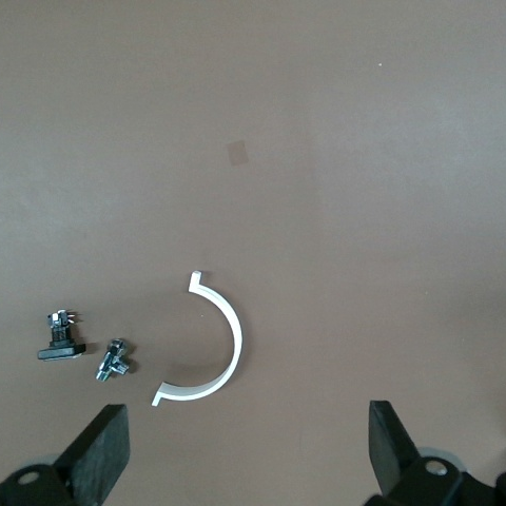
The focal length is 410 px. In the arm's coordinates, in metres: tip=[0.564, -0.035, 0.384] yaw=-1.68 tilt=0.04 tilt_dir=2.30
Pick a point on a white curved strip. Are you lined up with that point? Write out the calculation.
White curved strip: at (237, 338)
Going straight down, the gripper lands at: (276, 270)
Offset right in the picture ≈ -0.053 m
Offset up in the picture ≈ -0.088 m
Picture right, in the arm's axes = (cos(yaw), sin(yaw)) = (cos(-1.68), sin(-1.68)) = (-0.109, -0.994)
Picture up, in the arm's axes = (-sin(yaw), cos(yaw)) = (0.994, -0.109)
Move = offset right × picture right + offset up × picture up = -0.053 × (-0.109, -0.994) + (-0.088) × (0.994, -0.109) = (-0.082, 0.062) m
New position = tip + move = (0.564, -0.035) + (-0.082, 0.062) = (0.482, 0.027) m
Length of the move = √((-0.082)² + 0.062²) = 0.103 m
Lined up (within 0.02 m)? 0.103 ≥ 0.02, so no
